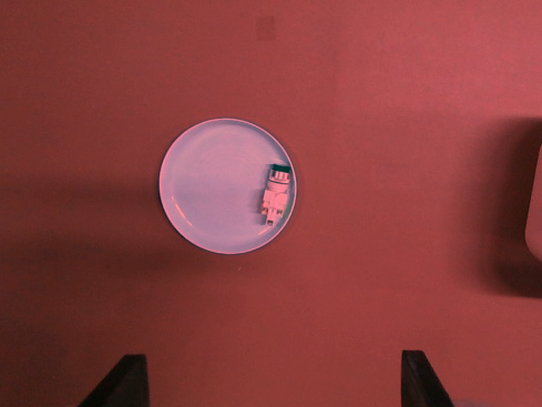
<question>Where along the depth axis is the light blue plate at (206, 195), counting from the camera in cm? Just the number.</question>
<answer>60.4</answer>
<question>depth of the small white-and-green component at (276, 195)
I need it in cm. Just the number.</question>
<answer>56.2</answer>
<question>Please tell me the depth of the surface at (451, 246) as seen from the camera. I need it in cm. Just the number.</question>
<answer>59.3</answer>
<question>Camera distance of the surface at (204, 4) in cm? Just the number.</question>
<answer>55.6</answer>
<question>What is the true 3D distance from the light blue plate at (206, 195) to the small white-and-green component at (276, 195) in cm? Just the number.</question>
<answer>10.4</answer>
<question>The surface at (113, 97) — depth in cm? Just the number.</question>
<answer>58.9</answer>
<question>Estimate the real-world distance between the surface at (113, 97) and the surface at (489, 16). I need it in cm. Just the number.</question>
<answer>50.5</answer>
